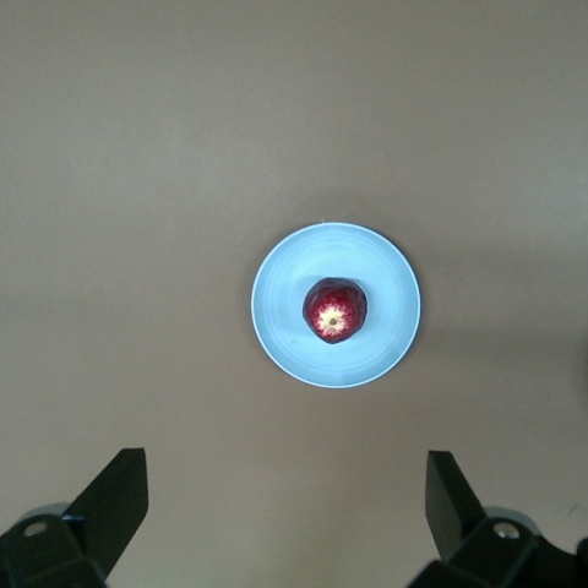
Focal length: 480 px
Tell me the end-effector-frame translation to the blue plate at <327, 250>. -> Shift 0.9 inches to the right, 3.3 inches up and 16.2 inches forward.
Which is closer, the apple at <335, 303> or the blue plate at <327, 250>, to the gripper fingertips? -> Go with the apple.
